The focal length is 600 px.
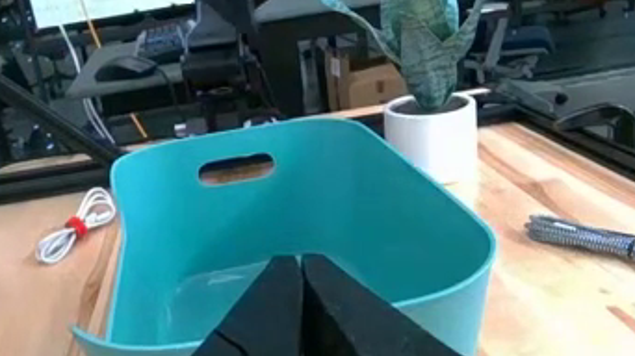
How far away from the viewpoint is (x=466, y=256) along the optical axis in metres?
0.292

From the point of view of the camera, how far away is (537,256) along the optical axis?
0.485 metres

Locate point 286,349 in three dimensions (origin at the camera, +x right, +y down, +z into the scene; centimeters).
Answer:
(-0.4, 2.0, 6.9)

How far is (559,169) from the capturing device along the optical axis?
0.641 meters

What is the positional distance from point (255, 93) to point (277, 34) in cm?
38.9

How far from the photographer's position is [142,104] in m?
1.079

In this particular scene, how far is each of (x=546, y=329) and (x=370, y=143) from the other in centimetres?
16.3

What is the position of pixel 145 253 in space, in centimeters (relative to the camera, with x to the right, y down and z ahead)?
(-12.9, 5.7, 44.0)

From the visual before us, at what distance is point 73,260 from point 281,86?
65.5cm

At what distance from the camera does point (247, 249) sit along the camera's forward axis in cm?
48.4

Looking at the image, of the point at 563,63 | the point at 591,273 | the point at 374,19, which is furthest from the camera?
the point at 563,63

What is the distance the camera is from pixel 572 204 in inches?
22.29

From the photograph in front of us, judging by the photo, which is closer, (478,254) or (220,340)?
(220,340)

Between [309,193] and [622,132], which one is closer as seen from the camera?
[309,193]

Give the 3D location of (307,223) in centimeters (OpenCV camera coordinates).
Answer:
(-0.9, 3.6, 47.4)

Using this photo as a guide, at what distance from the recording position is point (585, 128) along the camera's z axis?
2.287 ft

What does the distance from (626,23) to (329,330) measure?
434.6cm

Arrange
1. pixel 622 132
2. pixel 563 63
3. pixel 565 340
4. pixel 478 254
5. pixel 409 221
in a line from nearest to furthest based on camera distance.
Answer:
pixel 478 254 → pixel 409 221 → pixel 565 340 → pixel 622 132 → pixel 563 63

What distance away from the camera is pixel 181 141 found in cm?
45.3

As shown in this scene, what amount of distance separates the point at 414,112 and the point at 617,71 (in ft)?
12.404

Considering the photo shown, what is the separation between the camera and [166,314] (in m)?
0.441

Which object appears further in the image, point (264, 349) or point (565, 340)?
point (565, 340)

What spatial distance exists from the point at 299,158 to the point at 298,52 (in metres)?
0.698
